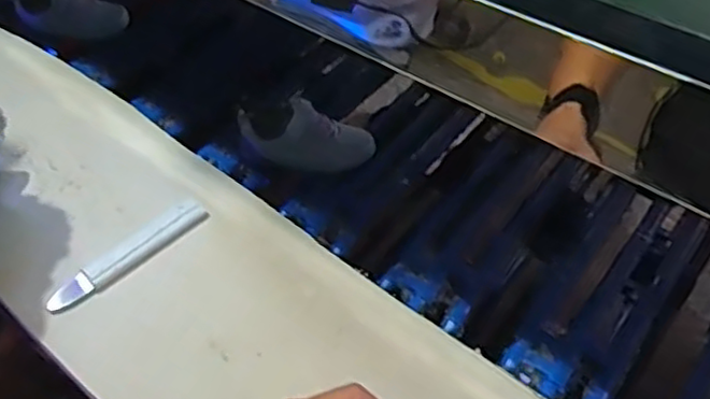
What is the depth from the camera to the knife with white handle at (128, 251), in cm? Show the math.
Edges: (48, 310), (202, 205)
Actual size across the view ≈ 18.2 cm
Apparent size = sqrt((202 - 48)^2 + (310 - 205)^2) = 186 px
Focal length ≈ 710 px
Distance from the camera = focal length * actual size / apparent size = 710 * 18.2 / 186 = 69.5 cm
